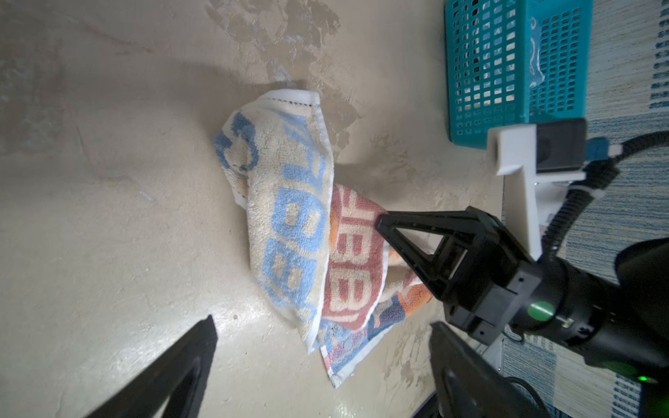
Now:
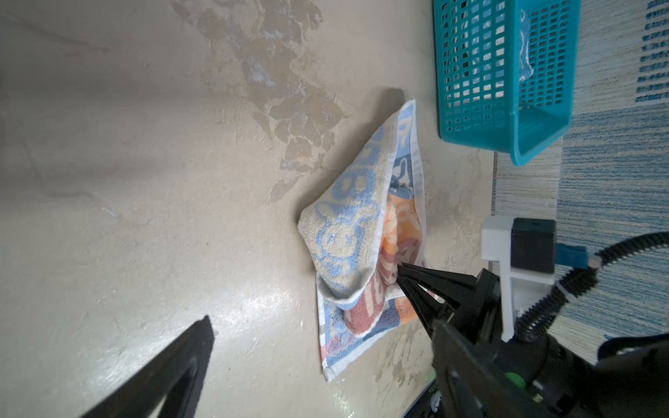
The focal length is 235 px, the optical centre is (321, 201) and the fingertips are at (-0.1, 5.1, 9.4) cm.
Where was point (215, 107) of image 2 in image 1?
[241, 104]
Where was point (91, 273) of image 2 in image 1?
[128, 251]
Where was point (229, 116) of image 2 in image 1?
[253, 112]
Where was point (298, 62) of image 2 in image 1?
[317, 64]
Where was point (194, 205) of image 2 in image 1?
[219, 194]
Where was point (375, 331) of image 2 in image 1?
[380, 329]
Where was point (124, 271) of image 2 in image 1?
[156, 251]
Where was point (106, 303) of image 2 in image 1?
[139, 280]
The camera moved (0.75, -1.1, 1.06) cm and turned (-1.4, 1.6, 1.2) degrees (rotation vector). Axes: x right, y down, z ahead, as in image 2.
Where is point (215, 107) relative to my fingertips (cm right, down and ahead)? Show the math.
Same point in image 1: (241, 104)
Lens distortion: small
Corrected for the turn = (241, 104) rotated by (1.4, -1.6, -1.2) degrees = (231, 98)
Parallax in x = 231 − 215 = 16 px
Pixels from centre = 231 − 321 = -90 px
Depth = (focal length × move right − pixels from centre × move ahead) / parallax = (235 × 0.75 − (-90) × 1.06) / 16 = (176.25 − (-95.4)) / 16 = 271.65 / 16 = 17.0 cm
Right of the camera ≈ -7.7 cm
Down from the camera ≈ -6.4 cm
From the fingertips = (right, down, depth) − fingertips = (-7.7, -6.4, 17.0) − (-0.1, 5.1, 9.4) = (-7.6, -11.5, 7.6) cm
Would closing now pinch that exact spot? no
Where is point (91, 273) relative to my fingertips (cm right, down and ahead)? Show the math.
Same point in image 1: (128, 251)
Lens distortion: small
Corrected for the turn = (128, 251) rotated by (1.4, -1.6, -1.2) degrees = (119, 250)
Parallax in x = 119 − 91 = 28 px
Pixels from centre = 119 − 321 = -202 px
Depth = (focal length × move right − pixels from centre × move ahead) / parallax = (235 × 0.75 − (-202) × 1.06) / 28 = (176.25 − (-214.12)) / 28 = 390.37 / 28 = 13.9 cm
Right of the camera ≈ -13.7 cm
Down from the camera ≈ 4.0 cm
From the fingertips = (right, down, depth) − fingertips = (-13.7, 4.0, 13.9) − (-0.1, 5.1, 9.4) = (-13.6, -1.1, 4.5) cm
Would closing now pinch that exact spot? no
